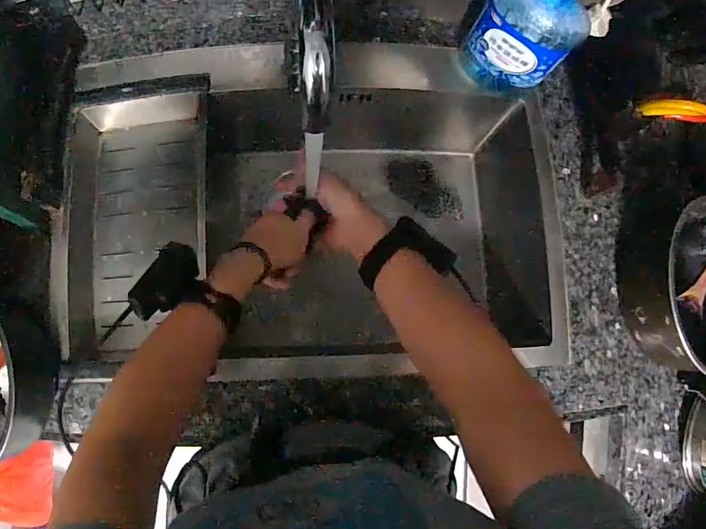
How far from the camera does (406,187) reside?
77.6cm

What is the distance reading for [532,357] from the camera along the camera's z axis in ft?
1.906

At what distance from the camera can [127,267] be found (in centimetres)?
57.8

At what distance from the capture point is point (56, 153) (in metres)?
0.539

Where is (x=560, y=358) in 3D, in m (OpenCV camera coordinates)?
(0.276, 0.116, 0.578)

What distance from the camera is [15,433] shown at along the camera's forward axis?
43.9 centimetres

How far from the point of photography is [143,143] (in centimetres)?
60.6

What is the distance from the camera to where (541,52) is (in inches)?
19.81

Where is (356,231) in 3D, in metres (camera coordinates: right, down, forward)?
(0.004, -0.033, 0.487)

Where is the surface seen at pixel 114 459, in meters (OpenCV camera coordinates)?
(-0.145, 0.117, 0.246)

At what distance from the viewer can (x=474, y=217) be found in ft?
2.521

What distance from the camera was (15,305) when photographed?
18.87 inches
